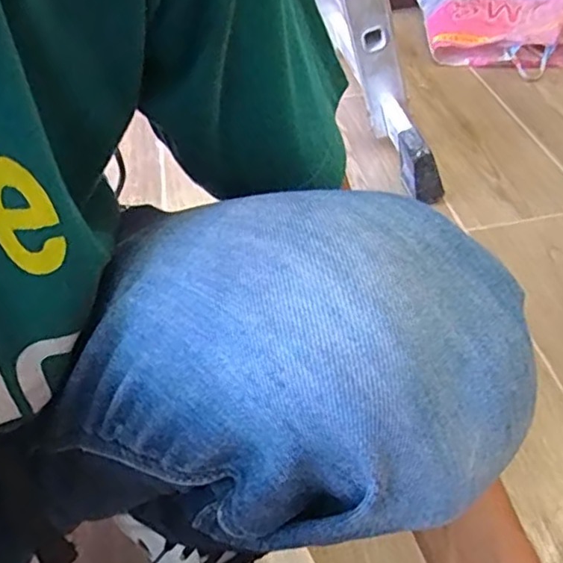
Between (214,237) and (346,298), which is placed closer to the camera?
(346,298)

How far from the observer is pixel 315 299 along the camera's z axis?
0.512 ft

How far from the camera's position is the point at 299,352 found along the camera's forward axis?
0.153 m

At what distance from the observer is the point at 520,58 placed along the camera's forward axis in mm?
1135

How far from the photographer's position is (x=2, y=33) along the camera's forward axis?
0.588 feet

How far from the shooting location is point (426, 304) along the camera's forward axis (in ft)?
0.522

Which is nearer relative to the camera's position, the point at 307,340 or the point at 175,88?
the point at 307,340

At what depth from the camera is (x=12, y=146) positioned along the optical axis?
20.5cm

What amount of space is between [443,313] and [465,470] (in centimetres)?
4.5

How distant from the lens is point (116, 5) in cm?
20.6

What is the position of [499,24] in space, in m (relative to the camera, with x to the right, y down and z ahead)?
(0.451, -0.531, 1.165)

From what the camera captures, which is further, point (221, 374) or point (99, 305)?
point (99, 305)

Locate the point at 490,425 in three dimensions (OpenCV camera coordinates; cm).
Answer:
(5.9, 4.0, 16.8)

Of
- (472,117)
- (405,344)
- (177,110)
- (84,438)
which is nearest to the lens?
(405,344)

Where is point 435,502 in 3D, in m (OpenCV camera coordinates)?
(0.044, 0.062, 0.171)

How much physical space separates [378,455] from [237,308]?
0.179 feet

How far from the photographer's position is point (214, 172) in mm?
286

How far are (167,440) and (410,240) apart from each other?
10.9 cm

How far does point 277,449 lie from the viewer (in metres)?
0.162

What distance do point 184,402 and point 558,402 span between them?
0.540 m

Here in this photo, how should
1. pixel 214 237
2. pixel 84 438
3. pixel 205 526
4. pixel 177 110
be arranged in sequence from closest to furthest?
pixel 214 237
pixel 205 526
pixel 177 110
pixel 84 438

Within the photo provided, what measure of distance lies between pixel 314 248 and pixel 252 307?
0.94 inches

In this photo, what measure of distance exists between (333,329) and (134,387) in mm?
100
